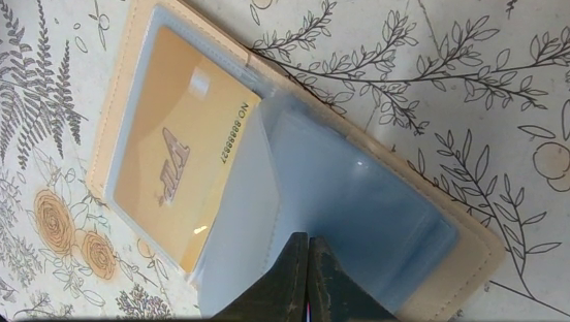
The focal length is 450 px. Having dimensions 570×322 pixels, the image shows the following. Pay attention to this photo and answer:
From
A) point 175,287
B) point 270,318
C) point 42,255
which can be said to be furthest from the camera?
point 42,255

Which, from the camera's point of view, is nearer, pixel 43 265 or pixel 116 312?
pixel 116 312

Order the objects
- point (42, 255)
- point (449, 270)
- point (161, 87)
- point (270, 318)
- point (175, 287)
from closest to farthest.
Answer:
1. point (270, 318)
2. point (449, 270)
3. point (161, 87)
4. point (175, 287)
5. point (42, 255)

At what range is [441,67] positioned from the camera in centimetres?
12.2

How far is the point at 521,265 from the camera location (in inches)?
4.65

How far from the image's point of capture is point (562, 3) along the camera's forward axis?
0.103m

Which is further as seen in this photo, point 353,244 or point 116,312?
point 116,312

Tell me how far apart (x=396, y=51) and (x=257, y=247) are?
84mm

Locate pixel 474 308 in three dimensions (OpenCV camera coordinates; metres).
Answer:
(0.057, 0.044, 0.128)

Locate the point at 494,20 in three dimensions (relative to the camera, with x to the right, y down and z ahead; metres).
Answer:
(0.053, -0.036, 0.112)

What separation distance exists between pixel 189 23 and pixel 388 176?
0.302ft

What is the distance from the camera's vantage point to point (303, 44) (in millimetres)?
146

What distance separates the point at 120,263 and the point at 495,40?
0.199 m

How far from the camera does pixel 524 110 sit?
4.40 inches

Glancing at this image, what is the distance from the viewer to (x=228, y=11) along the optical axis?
0.161m

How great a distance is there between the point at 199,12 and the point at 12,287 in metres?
0.253

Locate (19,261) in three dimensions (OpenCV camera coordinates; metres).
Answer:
(-0.173, 0.066, 0.296)

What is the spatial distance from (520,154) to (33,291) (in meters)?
0.301

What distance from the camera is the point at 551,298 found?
115mm

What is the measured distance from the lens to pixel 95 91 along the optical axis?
0.212 metres

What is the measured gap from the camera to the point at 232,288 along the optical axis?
0.179m

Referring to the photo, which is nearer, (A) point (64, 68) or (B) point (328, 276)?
(B) point (328, 276)

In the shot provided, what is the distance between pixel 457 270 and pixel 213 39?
0.112 m
